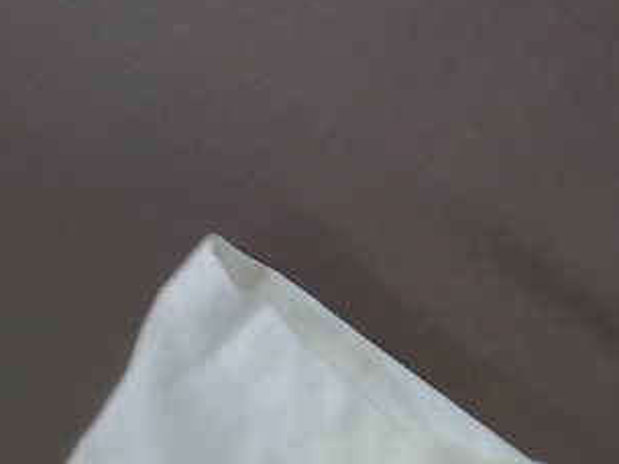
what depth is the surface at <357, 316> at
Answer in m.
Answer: The camera's distance to the surface at <357, 316> comes out to 0.221 m.
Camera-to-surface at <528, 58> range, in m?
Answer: The distance from the camera to the surface at <528, 58> is 0.220 m.
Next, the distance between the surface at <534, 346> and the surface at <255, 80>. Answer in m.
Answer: The surface at <255, 80> lies at a distance from the surface at <534, 346> of about 0.090 m.
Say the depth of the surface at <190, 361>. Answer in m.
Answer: The z-distance from the camera to the surface at <190, 361> is 0.220 m.
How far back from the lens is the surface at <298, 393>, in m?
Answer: From the look of it, the surface at <298, 393> is 0.217 m from the camera.
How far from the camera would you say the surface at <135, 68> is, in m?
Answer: The surface at <135, 68> lies at roughly 0.231 m from the camera.
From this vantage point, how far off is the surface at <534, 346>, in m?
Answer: The surface at <534, 346> has a depth from the camera of 0.216 m.
